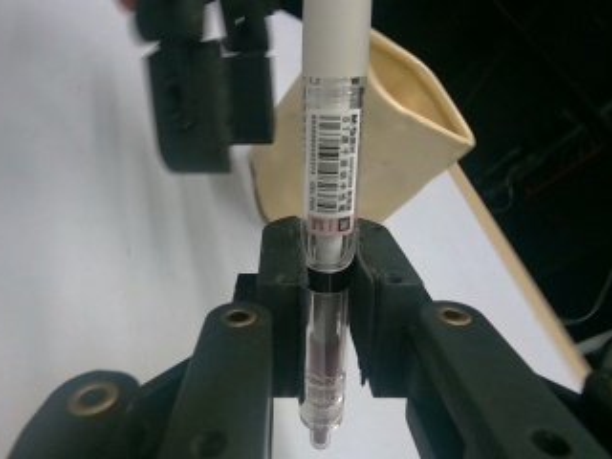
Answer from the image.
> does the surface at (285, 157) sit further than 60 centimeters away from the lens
No.
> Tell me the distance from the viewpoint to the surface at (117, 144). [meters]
Around 0.228 meters.
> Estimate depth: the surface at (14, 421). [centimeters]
Around 13.2 centimeters.
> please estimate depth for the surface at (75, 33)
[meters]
Around 0.263 meters.
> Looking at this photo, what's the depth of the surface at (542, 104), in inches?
Around 53.6 inches.
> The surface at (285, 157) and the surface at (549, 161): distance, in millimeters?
Around 1595 millimeters.
